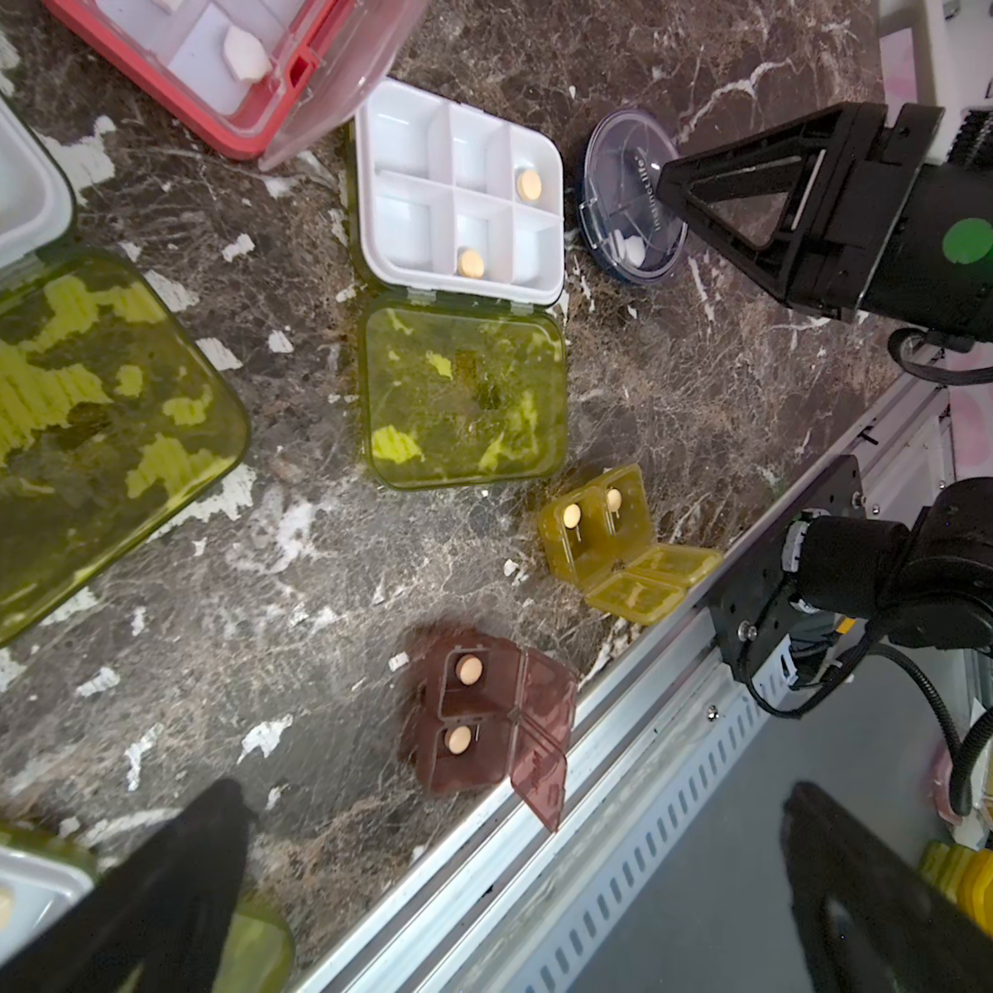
Which is nearer to the camera, would you say: the brown pillbox at (466, 714) or the olive pillbox at (597, 525)? the brown pillbox
How broad is the brown pillbox at (466, 714)? Use meters. No need to be exact. approx. 0.07 meters
